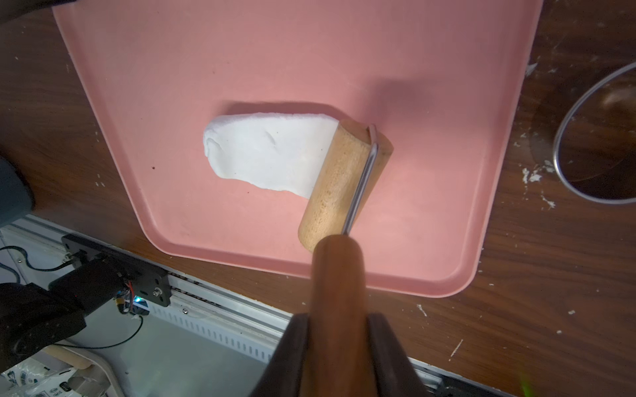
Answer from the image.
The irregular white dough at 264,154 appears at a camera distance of 0.20 m.
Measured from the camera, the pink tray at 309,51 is 0.17 m away.
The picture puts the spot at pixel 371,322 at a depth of 0.07 m.
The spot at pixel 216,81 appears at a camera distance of 0.20 m.
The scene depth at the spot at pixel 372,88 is 0.17 m.
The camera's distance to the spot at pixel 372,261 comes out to 0.23 m.
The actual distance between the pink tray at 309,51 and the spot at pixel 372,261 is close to 0.19 m.
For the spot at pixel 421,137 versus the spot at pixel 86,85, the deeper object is the spot at pixel 86,85.
